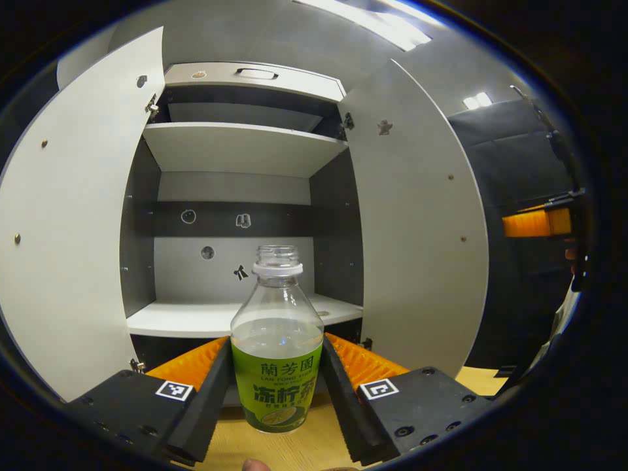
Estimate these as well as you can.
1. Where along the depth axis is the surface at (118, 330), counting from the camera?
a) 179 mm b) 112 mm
a) 179 mm
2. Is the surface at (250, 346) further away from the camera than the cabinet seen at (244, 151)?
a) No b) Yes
a) No
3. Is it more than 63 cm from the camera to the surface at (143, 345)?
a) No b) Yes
a) No
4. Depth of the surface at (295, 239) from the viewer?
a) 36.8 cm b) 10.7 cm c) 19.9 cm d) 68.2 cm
d) 68.2 cm
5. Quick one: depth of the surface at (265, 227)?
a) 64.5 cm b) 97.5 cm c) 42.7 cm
a) 64.5 cm
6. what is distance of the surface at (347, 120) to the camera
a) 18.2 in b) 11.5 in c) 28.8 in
a) 18.2 in
